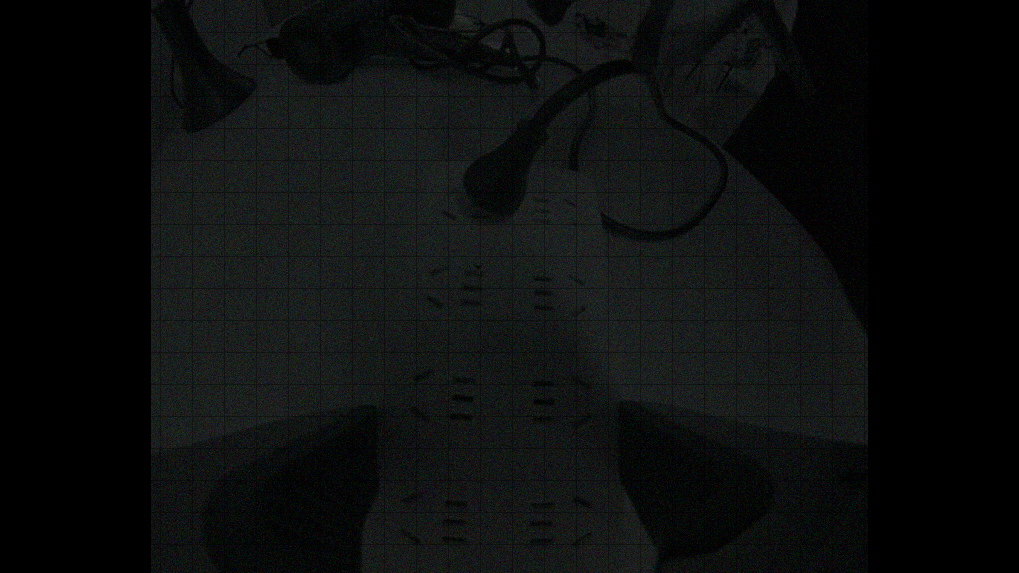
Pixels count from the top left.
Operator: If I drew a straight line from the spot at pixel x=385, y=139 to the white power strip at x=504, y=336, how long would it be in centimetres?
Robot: 16.9 cm
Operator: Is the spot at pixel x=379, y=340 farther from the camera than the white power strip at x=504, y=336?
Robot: Yes
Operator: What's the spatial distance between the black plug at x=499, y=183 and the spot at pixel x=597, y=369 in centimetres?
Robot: 8.5 cm
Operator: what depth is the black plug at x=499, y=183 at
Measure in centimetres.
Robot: 11.5 cm
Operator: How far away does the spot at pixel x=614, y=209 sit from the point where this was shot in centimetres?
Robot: 17.4 cm
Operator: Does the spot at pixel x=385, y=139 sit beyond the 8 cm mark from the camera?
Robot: Yes
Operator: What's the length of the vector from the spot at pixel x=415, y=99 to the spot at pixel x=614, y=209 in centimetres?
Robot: 18.2 cm
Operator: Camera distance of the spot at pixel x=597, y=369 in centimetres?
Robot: 10.7 cm
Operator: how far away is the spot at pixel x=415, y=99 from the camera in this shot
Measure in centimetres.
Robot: 20.3 cm
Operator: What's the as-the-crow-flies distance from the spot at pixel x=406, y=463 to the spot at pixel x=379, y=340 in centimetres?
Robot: 6.0 cm
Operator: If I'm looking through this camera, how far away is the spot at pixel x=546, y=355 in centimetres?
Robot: 10.6 cm
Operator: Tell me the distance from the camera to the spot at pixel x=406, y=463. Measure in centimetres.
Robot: 8.6 cm
